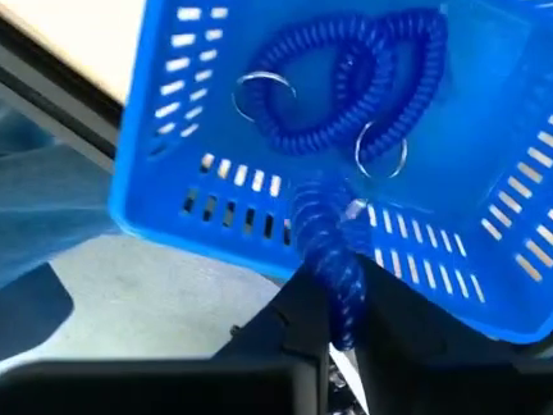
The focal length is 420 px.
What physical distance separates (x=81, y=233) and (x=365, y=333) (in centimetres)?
48.0

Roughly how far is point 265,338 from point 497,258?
13.7 cm

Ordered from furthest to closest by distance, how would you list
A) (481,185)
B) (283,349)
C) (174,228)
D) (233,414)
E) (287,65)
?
(481,185)
(287,65)
(174,228)
(283,349)
(233,414)

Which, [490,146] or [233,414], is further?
[490,146]

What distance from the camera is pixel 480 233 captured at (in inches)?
6.92

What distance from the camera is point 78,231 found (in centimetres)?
49.2

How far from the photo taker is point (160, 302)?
51.70 inches

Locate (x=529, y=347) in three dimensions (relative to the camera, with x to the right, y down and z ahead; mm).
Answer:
(124, 69, 197)

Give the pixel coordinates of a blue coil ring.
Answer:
(336, 274)

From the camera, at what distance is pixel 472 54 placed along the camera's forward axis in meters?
0.150

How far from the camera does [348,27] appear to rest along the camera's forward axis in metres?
0.133

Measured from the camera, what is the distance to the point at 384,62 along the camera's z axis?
0.443 feet

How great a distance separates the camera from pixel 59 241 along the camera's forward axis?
48.3 cm

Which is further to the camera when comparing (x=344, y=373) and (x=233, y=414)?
(x=344, y=373)

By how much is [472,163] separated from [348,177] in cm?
5.3

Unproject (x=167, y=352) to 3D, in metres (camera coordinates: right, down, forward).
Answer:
(-0.362, 0.483, 1.416)

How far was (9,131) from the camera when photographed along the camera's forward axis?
0.517 m

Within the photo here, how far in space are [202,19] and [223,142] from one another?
0.052 metres
